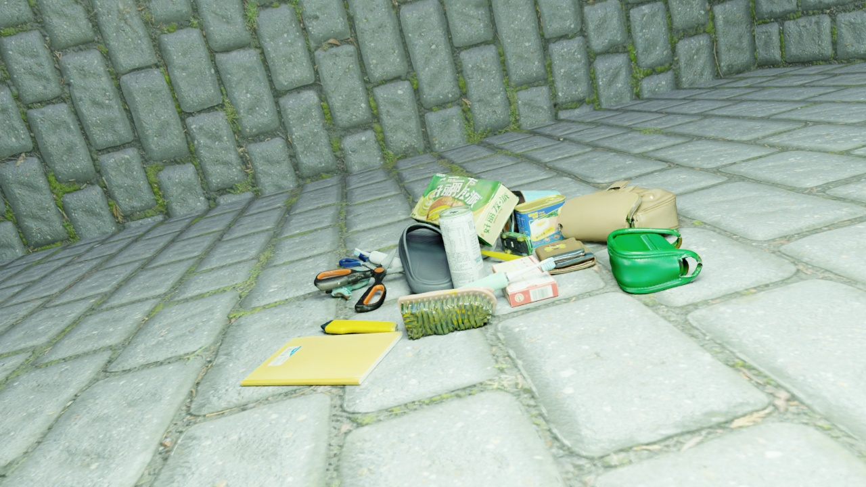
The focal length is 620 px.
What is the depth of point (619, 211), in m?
1.09
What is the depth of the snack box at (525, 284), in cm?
102.6
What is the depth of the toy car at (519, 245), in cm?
119.8
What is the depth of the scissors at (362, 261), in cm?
138.3
